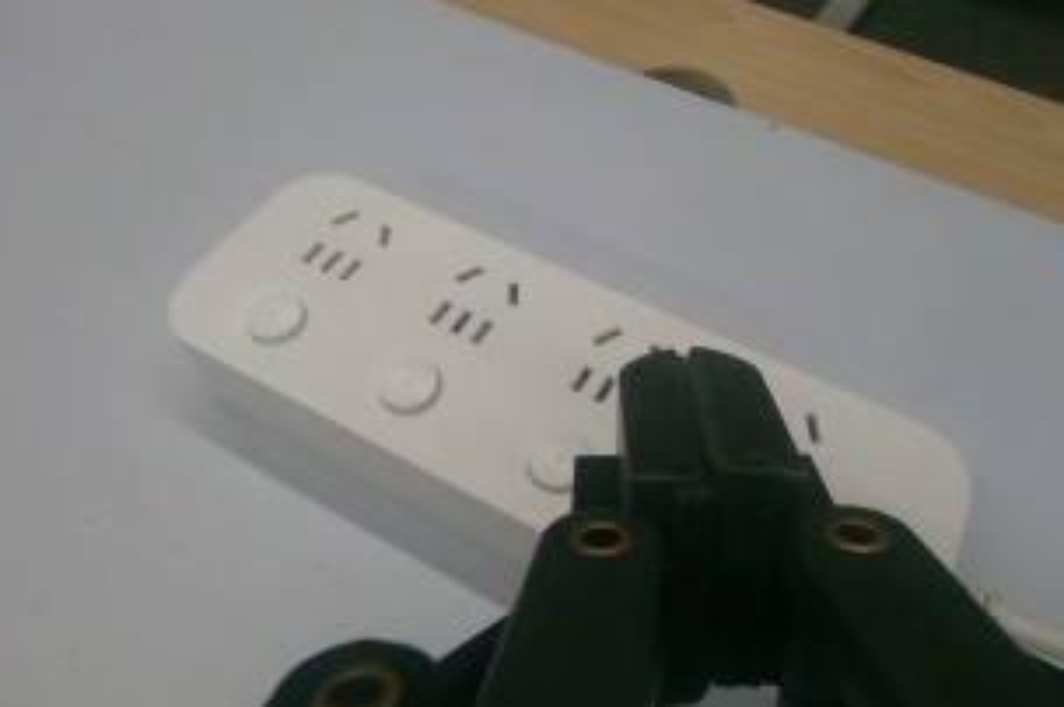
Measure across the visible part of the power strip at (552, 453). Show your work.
True size ≈ 7.1 cm
Edge pixels: (509, 555), (621, 295)
Size in the image = √((621 - 509)² + (555 - 295)²) = 283 px
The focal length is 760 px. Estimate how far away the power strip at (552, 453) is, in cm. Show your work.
Distance = focal length × true size / size in the image = 760 × 7.1 / 283 = 19.1 cm
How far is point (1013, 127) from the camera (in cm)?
31.7
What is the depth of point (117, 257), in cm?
24.3
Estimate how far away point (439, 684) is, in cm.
5.9
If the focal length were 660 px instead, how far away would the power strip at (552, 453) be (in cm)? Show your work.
Distance = focal length × true size / size in the image = 660 × 7.1 / 283 = 16.6 cm
